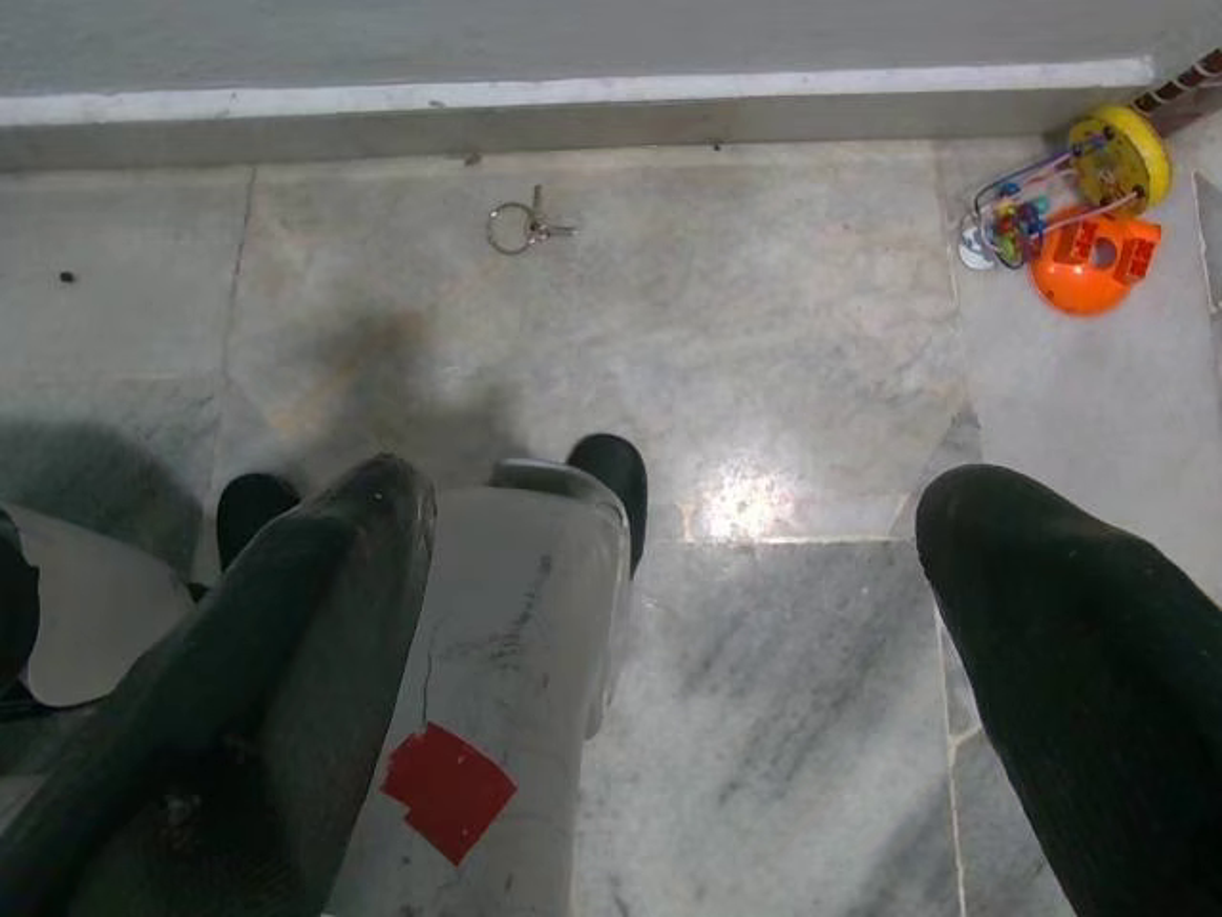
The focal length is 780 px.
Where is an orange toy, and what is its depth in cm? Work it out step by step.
Position in the image: (1093, 258)
Endpoints: (1046, 242), (1140, 279)
Size in pixels = √((1140 - 1046)² + (279 - 242)²) = 101 px
Actual size ≈ 7.7 cm
Depth = focal length × actual size / size in pixels = 780 × 7.7 / 101 = 59.5 cm
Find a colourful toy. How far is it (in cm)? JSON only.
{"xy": [1114, 167], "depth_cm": 58.3}
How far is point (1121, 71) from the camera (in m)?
0.54
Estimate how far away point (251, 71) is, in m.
0.50
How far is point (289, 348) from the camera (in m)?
0.63
